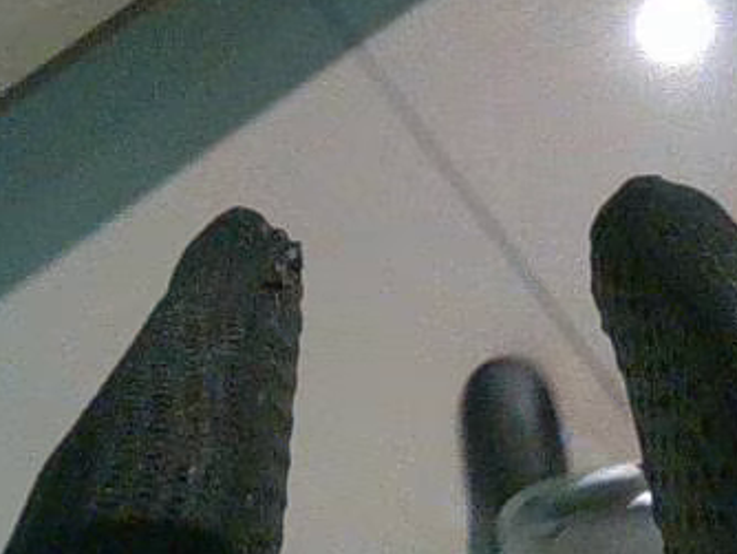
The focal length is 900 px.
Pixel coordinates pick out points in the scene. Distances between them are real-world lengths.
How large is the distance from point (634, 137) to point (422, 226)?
0.513 ft

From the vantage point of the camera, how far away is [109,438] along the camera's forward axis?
67 millimetres

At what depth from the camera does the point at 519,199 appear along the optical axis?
0.61 m

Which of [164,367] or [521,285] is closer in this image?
[164,367]

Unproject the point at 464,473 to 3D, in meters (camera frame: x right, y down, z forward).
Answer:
(0.063, 0.126, 0.599)

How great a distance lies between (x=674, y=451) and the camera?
82 millimetres

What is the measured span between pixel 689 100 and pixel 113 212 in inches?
15.91

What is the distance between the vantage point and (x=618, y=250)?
93mm

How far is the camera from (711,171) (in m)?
0.60

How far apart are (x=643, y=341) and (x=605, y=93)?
1.811 feet

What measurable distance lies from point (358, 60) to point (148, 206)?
6.99 inches

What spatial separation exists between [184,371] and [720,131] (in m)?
0.60

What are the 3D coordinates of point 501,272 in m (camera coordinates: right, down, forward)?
(0.090, -0.004, 0.607)

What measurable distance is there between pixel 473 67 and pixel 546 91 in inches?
2.09

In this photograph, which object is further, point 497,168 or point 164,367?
point 497,168

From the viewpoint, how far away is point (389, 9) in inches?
24.40

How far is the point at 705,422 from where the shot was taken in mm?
74

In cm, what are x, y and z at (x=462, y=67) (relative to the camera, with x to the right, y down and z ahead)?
(6.6, -14.6, 61.6)

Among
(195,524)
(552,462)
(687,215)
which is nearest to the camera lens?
(195,524)

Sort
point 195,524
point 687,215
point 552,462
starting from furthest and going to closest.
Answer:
point 552,462 > point 687,215 > point 195,524

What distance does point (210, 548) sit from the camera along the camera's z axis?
63 mm

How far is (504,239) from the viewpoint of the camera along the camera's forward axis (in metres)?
0.61

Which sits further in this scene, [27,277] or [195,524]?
[27,277]
